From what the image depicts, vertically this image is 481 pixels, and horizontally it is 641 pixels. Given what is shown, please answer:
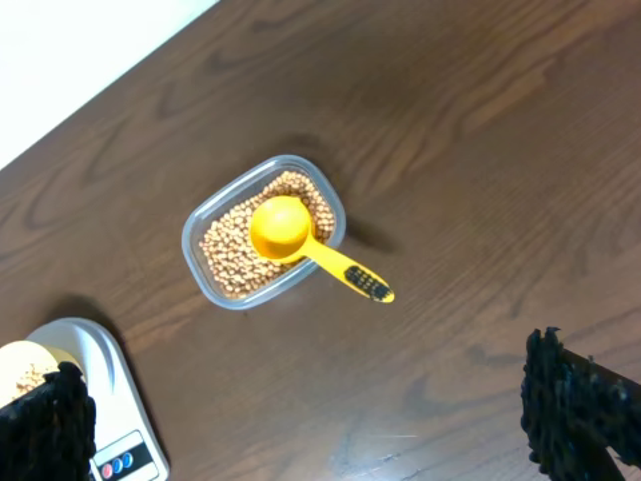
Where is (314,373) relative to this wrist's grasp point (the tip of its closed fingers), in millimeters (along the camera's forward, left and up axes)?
(360, 0, -105)

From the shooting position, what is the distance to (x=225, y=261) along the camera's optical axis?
448 mm

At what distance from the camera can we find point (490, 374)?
423 millimetres

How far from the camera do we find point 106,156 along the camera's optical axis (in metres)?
0.56

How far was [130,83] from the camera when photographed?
0.58m

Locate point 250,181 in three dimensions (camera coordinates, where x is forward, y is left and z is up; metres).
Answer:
(0.440, 0.072, 0.061)

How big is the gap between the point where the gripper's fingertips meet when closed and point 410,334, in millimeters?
367

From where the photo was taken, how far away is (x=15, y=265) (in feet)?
1.83

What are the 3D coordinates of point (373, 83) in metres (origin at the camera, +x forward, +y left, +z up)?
(0.505, -0.060, 0.182)

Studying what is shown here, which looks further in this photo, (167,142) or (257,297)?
(167,142)

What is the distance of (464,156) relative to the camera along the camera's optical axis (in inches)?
18.38

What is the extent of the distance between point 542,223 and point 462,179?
88 millimetres

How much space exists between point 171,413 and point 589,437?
1.593 feet

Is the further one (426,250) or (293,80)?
(293,80)

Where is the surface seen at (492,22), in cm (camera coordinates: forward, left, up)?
(49.0, -19.0, 24.3)

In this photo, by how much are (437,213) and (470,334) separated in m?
0.13

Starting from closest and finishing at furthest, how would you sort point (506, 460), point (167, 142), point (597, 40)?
1. point (506, 460)
2. point (597, 40)
3. point (167, 142)

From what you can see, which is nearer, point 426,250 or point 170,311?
point 426,250

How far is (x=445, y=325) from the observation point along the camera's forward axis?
1.439 feet

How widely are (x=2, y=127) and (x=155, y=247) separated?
0.27 meters

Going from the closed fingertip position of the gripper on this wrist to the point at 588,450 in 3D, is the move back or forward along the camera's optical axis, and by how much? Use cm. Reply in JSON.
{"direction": "back", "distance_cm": 2.5}

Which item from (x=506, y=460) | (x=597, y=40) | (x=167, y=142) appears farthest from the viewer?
(x=167, y=142)

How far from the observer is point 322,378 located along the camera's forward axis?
0.45m

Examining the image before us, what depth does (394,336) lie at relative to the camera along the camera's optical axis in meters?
0.45

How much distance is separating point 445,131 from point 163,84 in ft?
1.21

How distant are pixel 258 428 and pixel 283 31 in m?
0.47

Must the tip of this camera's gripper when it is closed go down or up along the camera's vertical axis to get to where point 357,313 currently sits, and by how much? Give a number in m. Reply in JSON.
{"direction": "down", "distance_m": 0.042}
